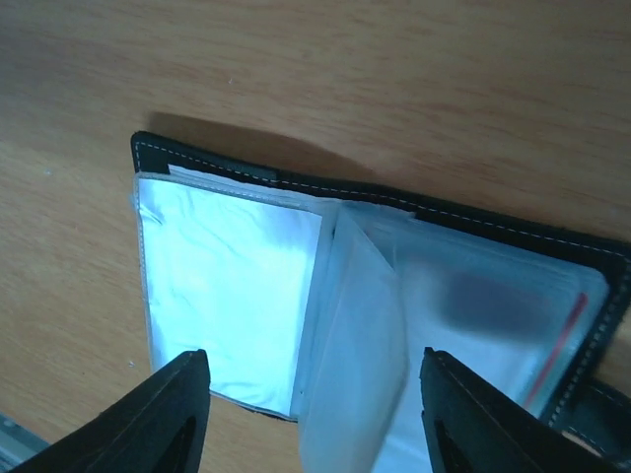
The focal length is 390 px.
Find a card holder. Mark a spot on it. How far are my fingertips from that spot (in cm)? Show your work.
Where the fingertips would meet: at (315, 371), depth ~ 9.5 cm
Card holder: at (250, 248), depth ~ 12.3 cm
Forward = object depth - fingertip depth = 12.3 - 9.5 = 2.8 cm
Right of the fingertips ~ -2.0 cm
Down from the fingertips ~ -2.9 cm
Distance = sqrt(forward**2 + right**2 + down**2) = sqrt(2.8**2 + (-2.0)**2 + (-2.9)**2) = 4.5 cm
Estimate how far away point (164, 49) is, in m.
0.12
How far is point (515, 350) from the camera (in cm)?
11.0
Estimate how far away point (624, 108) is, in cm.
8.8
